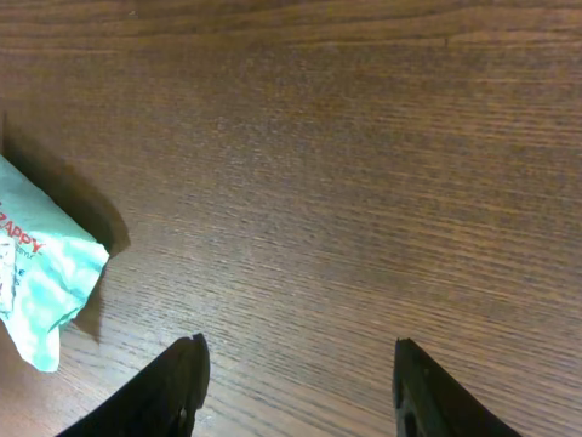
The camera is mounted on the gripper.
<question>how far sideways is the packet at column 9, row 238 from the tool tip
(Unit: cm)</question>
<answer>left: 14 cm</answer>
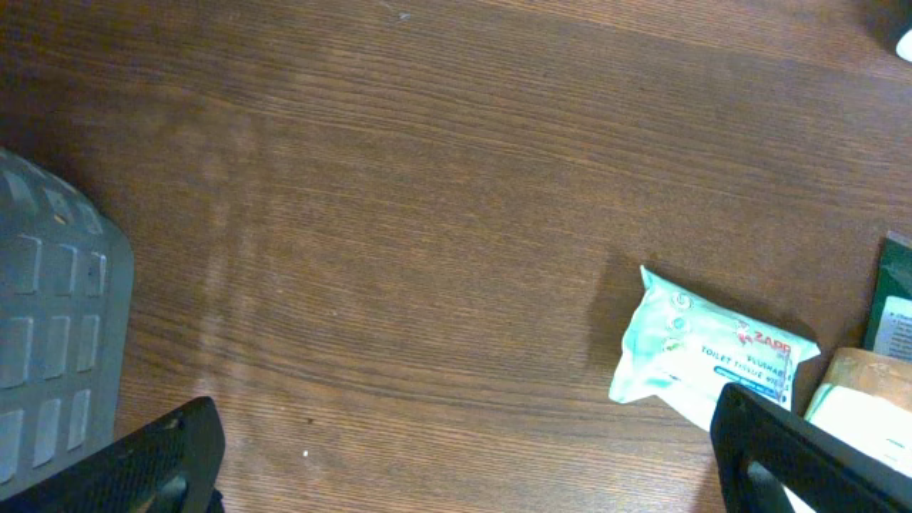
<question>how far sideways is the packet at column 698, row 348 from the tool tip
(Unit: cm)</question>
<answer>right: 14 cm</answer>
